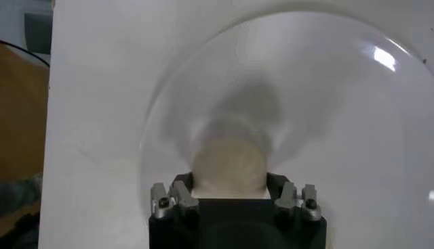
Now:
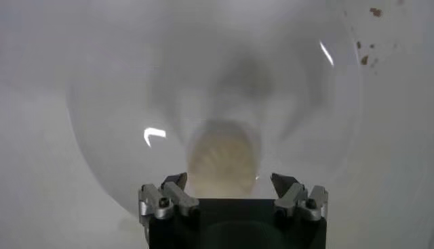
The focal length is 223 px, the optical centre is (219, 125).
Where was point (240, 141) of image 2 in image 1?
hidden
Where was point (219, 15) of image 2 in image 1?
[293, 85]
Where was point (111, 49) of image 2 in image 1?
[183, 120]
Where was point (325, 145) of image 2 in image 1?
[409, 225]
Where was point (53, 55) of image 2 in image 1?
[124, 123]
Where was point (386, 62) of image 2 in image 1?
out of view
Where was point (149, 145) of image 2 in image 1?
hidden
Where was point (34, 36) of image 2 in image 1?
[108, 105]
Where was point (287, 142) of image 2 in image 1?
[363, 218]
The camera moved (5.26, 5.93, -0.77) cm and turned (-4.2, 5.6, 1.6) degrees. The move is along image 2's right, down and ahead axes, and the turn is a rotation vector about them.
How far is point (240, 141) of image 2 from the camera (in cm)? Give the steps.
Match in image 1: hidden, so can't triangulate
Depth by eye ≈ 26.8 cm
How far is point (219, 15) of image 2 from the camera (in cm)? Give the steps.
Match in image 1: (293, 85)
Lens distortion: small
Without the rotation = (293, 85) rotated by (4.2, -5.6, -1.6) degrees = (269, 67)
Shift in y = 67 - 15 = 52 px
Pixels from centre = 67 - 125 = -58 px
Depth = (focal length × move down - pixels from centre × move ahead) / shift = (223 × 5.93 - (-58) × (-0.77)) / 52 = (1322.39 - 44.66) / 52 = 1277.73 / 52 = 24.6 cm
